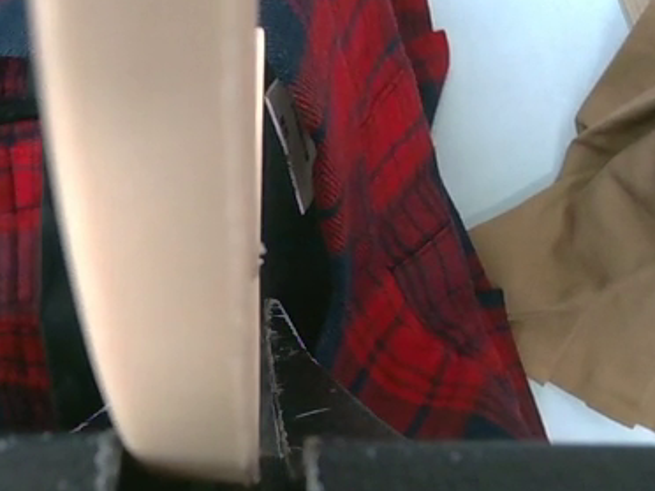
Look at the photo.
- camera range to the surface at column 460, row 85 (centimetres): 41
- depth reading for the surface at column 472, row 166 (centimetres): 41
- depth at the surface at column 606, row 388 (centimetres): 39
